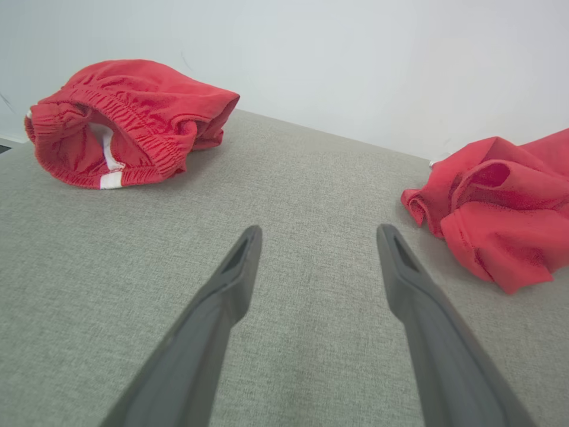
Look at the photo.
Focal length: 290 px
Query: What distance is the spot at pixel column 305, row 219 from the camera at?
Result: 0.261 m
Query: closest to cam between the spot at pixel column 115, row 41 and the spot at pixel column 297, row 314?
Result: the spot at pixel column 297, row 314
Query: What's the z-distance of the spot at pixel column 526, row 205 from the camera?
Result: 0.238 m
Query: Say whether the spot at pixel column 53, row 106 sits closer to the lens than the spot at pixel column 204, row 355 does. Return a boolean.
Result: false
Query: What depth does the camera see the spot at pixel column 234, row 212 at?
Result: 0.258 m
